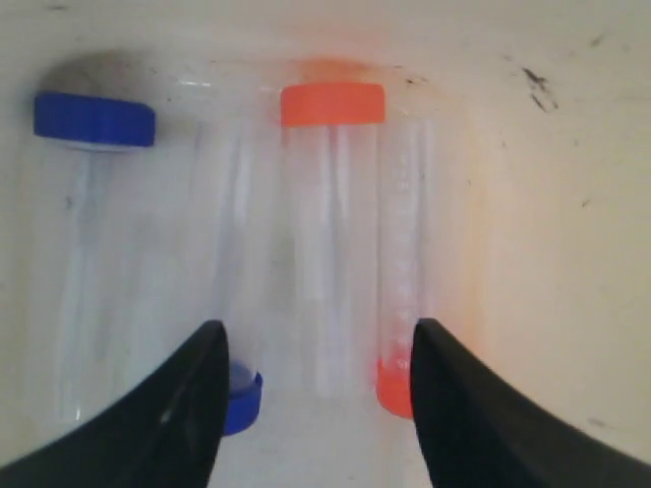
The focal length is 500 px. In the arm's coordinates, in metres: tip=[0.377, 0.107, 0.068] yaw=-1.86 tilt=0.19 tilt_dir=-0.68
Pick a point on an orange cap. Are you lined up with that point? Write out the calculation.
Orange cap: at (394, 390)
Going straight down, the gripper lands at: (307, 280)
Gap right in the picture ≈ 0.033 m
Gap up in the picture ≈ -0.040 m
Picture right, in the arm's axes = (cos(yaw), sin(yaw)) = (cos(-1.86), sin(-1.86)) = (-0.285, -0.958)
Picture up, in the arm's axes = (-sin(yaw), cos(yaw)) = (0.958, -0.285)
Move = gap right × picture right + gap up × picture up = 0.033 × (-0.285, -0.958) + (-0.040) × (0.958, -0.285) = (-0.048, -0.020) m
Goal = tip + move = (0.377, 0.107) + (-0.048, -0.020) = (0.329, 0.087) m
Distance to move = √((-0.048)² + (-0.020)²) = 0.052 m
Lined up (within 0.02 m)? 0.052 ≥ 0.02, so no
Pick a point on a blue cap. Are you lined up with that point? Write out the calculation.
Blue cap: at (64, 116)
Going straight down, the gripper lands at: (307, 280)
Gap right in the picture ≈ -0.070 m
Gap up in the picture ≈ 0.055 m
Picture right, in the arm's axes = (cos(yaw), sin(yaw)) = (cos(-1.86), sin(-1.86)) = (-0.285, -0.958)
Picture up, in the arm's axes = (-sin(yaw), cos(yaw)) = (0.958, -0.285)
Move = gap right × picture right + gap up × picture up = -0.070 × (-0.285, -0.958) + 0.055 × (0.958, -0.285) = (0.073, 0.051) m
Goal = tip + move = (0.377, 0.107) + (0.073, 0.051) = (0.450, 0.158) m
Distance to move = √(0.073² + 0.051²) = 0.089 m
Lined up (within 0.02 m)? 0.089 ≥ 0.02, so no
